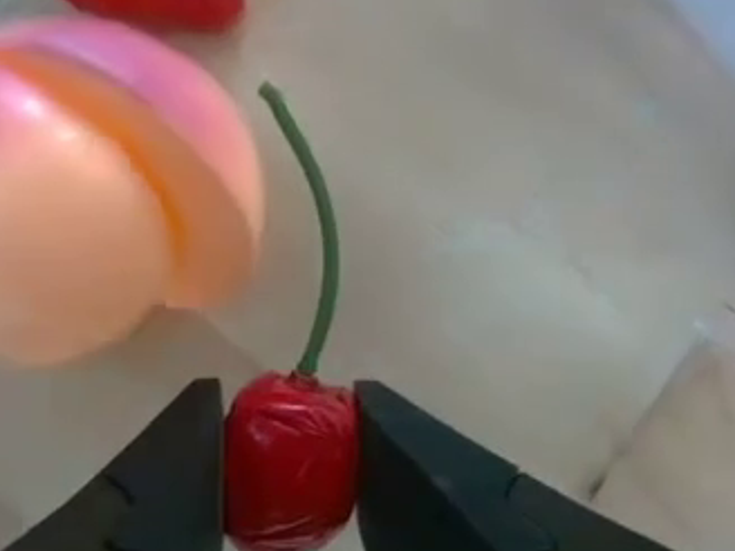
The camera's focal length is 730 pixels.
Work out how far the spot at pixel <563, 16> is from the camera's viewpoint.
13.9 centimeters
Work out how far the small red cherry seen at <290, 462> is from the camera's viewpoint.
10.0 centimeters
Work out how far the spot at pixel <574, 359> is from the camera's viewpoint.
13.6 centimeters
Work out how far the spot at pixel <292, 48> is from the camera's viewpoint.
13.5 centimeters
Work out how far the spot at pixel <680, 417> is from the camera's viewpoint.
13.7 centimeters
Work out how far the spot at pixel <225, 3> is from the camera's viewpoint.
12.0 centimeters
